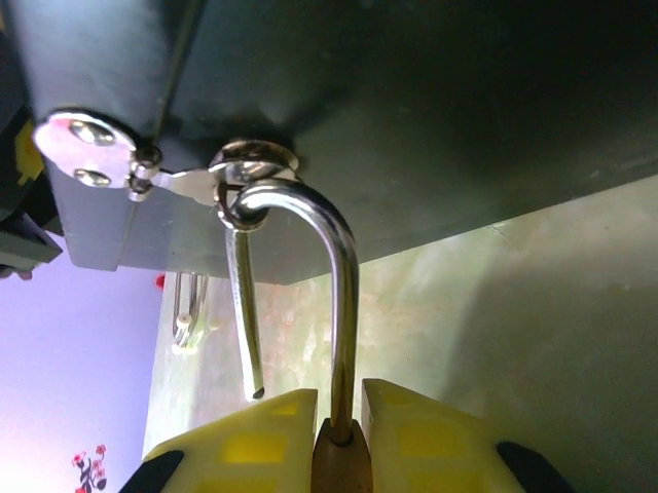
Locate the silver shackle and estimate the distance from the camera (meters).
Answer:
(308, 200), 0.062 meters

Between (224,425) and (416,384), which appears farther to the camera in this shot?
(416,384)

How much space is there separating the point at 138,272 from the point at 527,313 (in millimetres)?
654

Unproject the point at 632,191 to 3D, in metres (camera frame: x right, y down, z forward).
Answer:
(0.050, -0.009, 0.066)

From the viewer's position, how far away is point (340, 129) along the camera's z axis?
0.061 m

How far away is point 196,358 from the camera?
32.6 cm

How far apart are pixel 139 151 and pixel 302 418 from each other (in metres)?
0.055

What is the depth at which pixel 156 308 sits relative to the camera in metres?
0.635

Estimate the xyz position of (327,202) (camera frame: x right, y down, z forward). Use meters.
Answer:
(-0.001, -0.007, 0.063)

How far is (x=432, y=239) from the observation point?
10.4 centimetres

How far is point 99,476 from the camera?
1.797ft

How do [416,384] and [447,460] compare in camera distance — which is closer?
[447,460]

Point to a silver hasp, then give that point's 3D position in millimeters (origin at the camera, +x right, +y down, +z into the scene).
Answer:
[195,183], at (-26, -12, 78)

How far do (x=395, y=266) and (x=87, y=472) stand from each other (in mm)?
630

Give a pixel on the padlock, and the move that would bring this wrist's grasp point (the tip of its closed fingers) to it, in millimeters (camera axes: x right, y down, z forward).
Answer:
[348, 308], offset (1, -26, -23)

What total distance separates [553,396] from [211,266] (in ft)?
0.386

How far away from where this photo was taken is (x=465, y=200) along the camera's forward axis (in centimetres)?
8.1

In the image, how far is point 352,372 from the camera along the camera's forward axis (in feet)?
0.252

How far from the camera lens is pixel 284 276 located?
0.537 ft

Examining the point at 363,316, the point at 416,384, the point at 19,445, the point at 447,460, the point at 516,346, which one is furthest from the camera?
the point at 19,445
